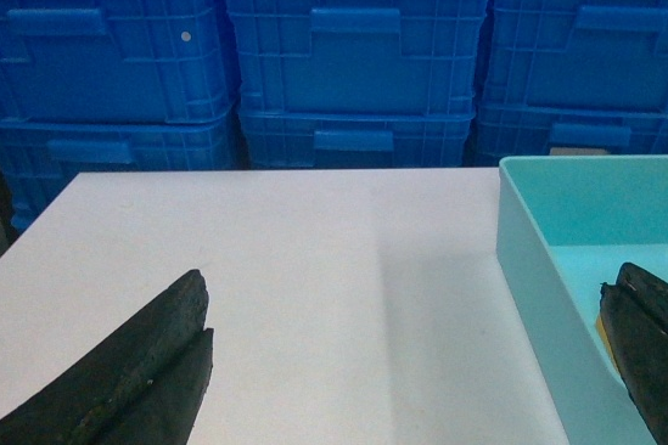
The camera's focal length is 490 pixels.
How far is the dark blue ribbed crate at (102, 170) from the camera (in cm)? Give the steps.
Real size ≈ 30.0 cm
Opposite edges: (3, 173), (236, 166)
Size in pixels = √((236 - 3)² + (173 - 166)²) = 233 px
Depth = focal length × real size / size in pixels = 490 × 30.0 / 233 = 63.1 cm
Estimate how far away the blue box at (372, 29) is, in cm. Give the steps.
Real size ≈ 28.4 cm
Opposite edges: (236, 29), (478, 29)
Size in pixels = 478 - 236 = 242 px
Depth = focal length × real size / size in pixels = 490 × 28.4 / 242 = 57.5 cm
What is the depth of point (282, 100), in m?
0.622
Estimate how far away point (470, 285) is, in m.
0.442
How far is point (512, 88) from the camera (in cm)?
64.9
